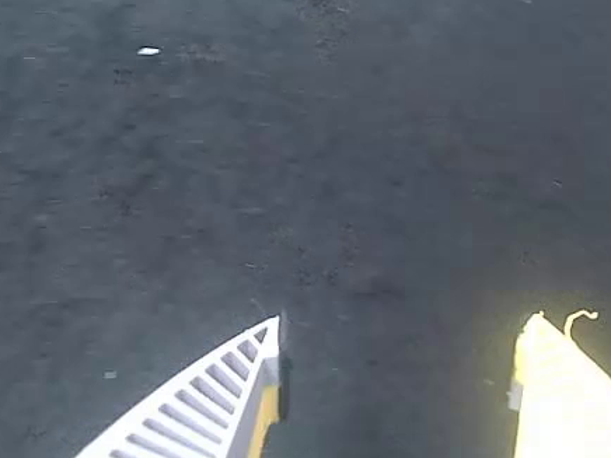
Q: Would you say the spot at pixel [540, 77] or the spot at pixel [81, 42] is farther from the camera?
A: The spot at pixel [540, 77].
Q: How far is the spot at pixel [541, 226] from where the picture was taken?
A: Approximately 23.5 cm.
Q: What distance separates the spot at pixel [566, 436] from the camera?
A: It's roughly 9.0 cm from the lens.
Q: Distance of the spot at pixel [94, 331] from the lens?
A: The camera is 18.7 cm from the spot at pixel [94, 331].
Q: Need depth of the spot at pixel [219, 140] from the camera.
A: Estimated at 22.8 cm.
